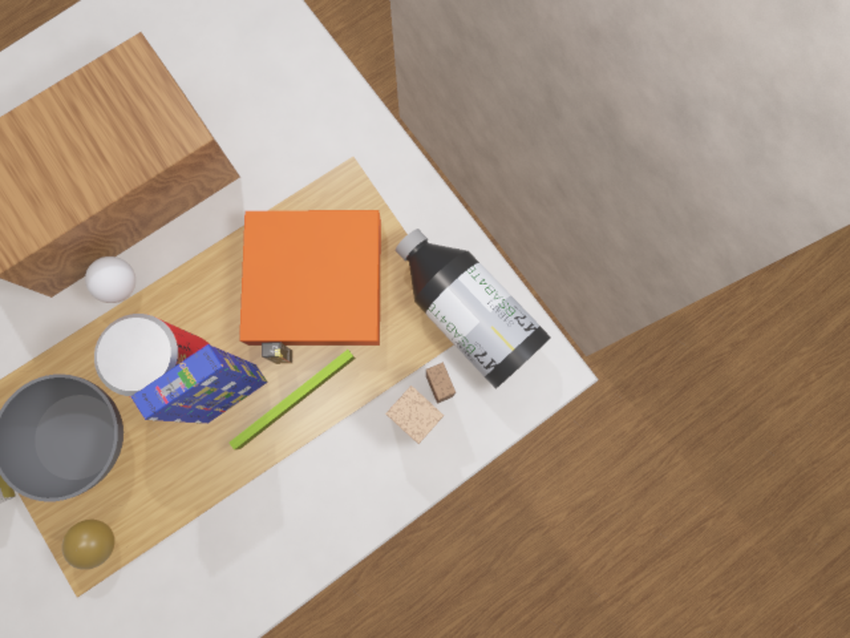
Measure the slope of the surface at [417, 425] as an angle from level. 0 deg.
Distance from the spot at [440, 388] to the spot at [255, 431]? 7.0 inches.
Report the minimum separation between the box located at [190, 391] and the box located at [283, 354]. 0.6 inches.
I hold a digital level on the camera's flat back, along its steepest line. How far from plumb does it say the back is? 81 deg.
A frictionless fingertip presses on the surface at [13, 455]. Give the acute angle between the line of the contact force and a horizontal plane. 18 deg.
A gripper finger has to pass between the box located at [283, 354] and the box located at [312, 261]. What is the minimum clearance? 0.2 inches.
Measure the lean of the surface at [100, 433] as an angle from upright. 90 deg.
